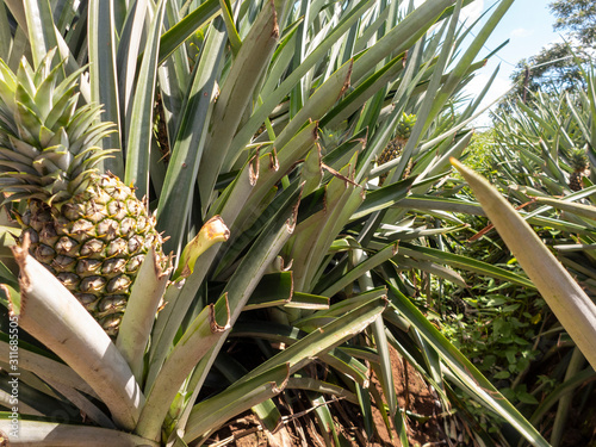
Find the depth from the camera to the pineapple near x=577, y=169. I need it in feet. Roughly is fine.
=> ~11 ft.
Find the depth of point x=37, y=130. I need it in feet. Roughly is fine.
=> ~5 ft.
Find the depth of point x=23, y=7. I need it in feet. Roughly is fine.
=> ~6 ft.
